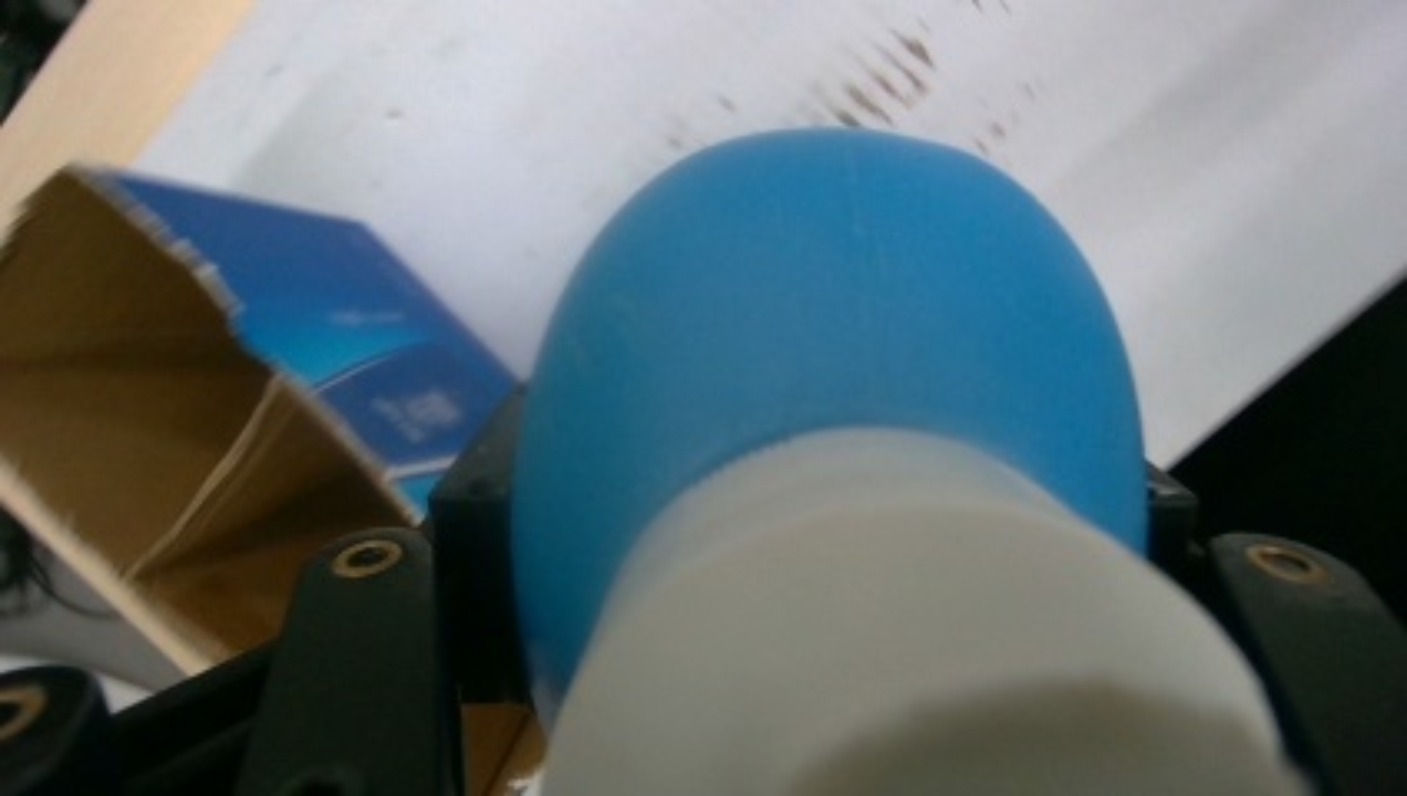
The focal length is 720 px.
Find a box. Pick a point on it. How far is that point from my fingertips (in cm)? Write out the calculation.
Where the fingertips would meet: pixel (765, 446), depth ≈ 11.4 cm
Box: pixel (157, 316), depth ≈ 32.0 cm
Ahead = object depth − fingertip depth = 32.0 − 11.4 = 20.6 cm
Right of the fingertips ≈ -25.4 cm
Down from the fingertips ≈ -4.4 cm
Straight-line distance = √(ahead² + right² + down²) = √(20.6² + (-25.4)² + (-4.4)²) = 33.0 cm
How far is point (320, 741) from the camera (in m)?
0.060
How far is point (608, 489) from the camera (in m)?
0.081
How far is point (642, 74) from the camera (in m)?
0.359
